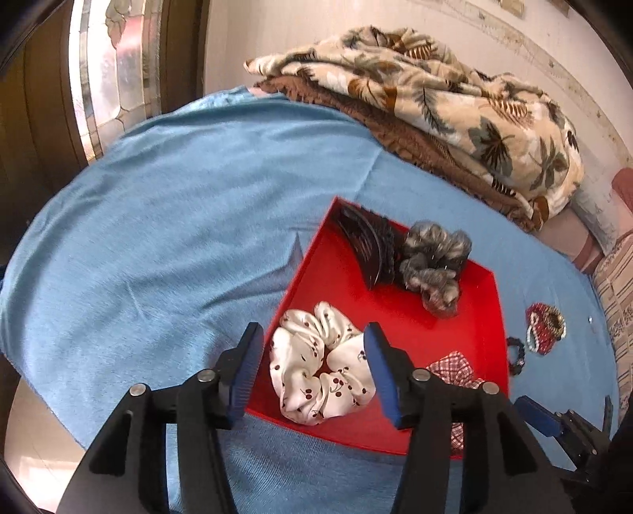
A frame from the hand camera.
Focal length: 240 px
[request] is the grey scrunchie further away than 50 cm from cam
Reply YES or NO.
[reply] NO
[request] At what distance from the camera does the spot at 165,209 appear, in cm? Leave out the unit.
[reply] 24.5
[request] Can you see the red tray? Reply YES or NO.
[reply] YES
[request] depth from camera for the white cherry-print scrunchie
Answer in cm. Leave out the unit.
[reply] 15.3
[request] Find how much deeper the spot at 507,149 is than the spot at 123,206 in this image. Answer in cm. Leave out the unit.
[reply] 12.3
